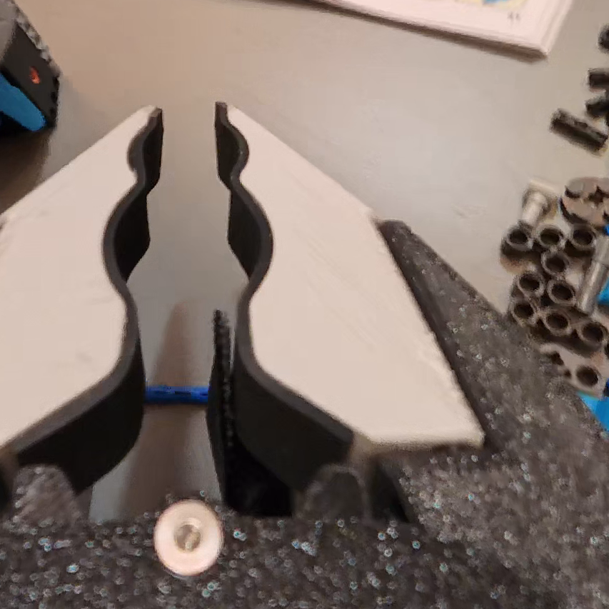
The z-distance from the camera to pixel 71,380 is 70 millimetres.
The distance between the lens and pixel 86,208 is 92 millimetres.
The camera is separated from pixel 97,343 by 74 millimetres.
